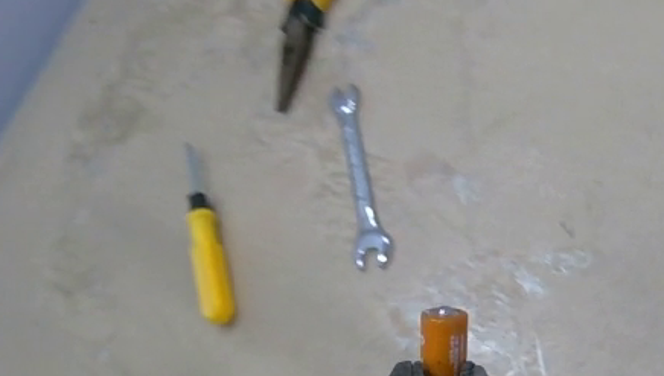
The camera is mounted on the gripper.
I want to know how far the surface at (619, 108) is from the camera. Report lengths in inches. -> 13.3
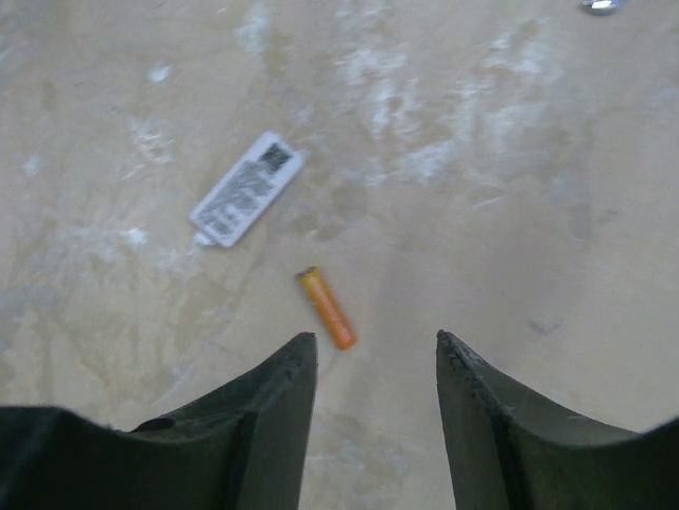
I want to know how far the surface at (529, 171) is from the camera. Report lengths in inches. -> 9.2
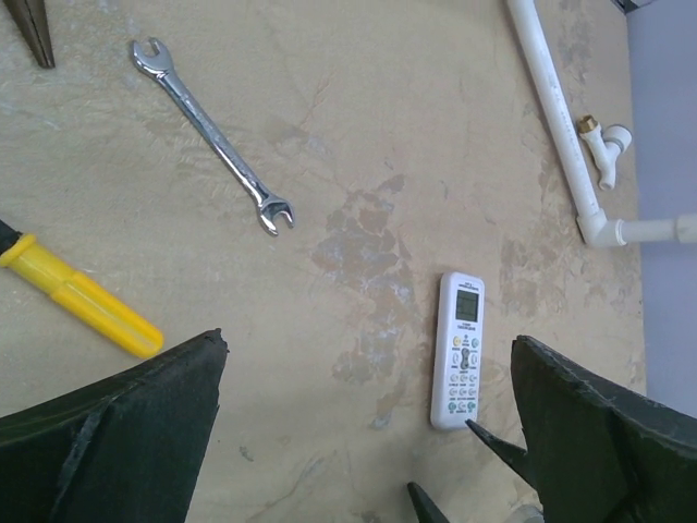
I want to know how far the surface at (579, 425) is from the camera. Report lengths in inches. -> 3.6
